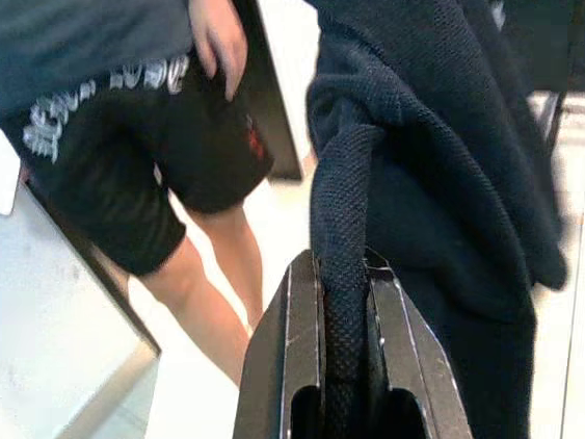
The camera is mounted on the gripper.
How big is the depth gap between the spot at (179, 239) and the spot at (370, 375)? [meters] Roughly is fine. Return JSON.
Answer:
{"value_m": 0.62}
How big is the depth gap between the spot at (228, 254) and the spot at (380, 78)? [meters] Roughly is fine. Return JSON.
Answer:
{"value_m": 0.73}
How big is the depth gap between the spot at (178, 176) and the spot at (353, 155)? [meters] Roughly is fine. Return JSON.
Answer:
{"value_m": 0.56}
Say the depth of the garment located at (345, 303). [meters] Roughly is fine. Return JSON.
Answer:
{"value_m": 0.08}
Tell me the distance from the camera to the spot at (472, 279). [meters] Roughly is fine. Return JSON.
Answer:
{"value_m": 0.12}
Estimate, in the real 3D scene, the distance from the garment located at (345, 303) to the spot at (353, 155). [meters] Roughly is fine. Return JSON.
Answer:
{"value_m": 0.03}
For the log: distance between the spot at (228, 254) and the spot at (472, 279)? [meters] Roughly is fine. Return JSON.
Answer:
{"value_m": 0.74}
